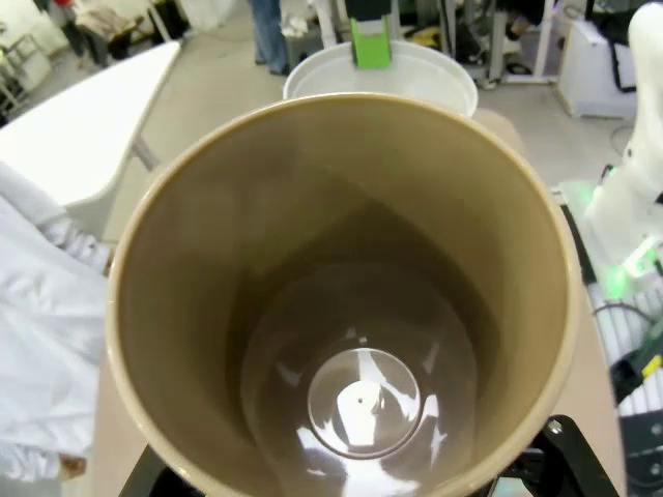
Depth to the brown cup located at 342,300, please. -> Roughly 14.4cm.
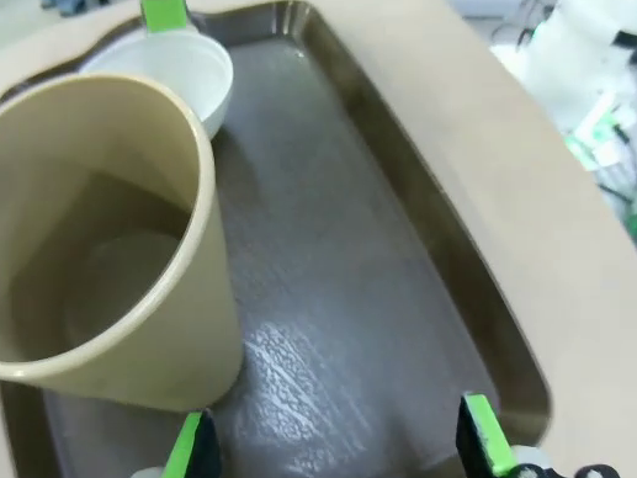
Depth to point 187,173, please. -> Roughly 13.1cm.
